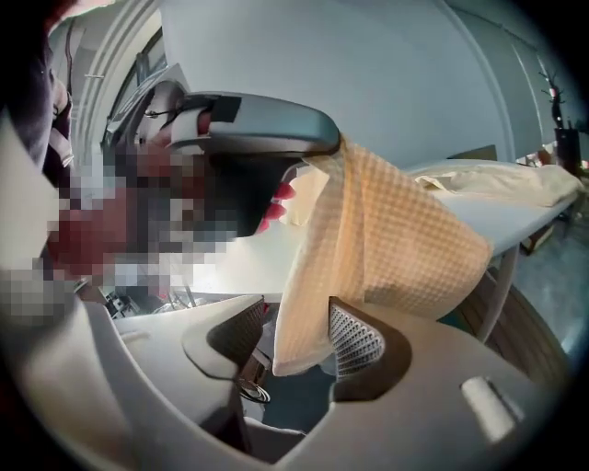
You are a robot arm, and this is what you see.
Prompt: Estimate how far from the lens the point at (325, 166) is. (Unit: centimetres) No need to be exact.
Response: That's 9 centimetres.

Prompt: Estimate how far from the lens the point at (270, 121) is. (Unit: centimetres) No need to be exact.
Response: That's 6 centimetres.

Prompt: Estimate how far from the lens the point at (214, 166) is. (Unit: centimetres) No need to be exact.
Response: That's 7 centimetres.

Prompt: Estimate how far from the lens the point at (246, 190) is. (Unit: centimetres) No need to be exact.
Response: That's 9 centimetres.

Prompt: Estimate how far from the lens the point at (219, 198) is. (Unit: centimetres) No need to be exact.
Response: That's 8 centimetres.

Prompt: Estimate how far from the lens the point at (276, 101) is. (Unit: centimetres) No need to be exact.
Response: That's 6 centimetres.

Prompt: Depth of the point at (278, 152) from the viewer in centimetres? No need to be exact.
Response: Depth: 8 centimetres.

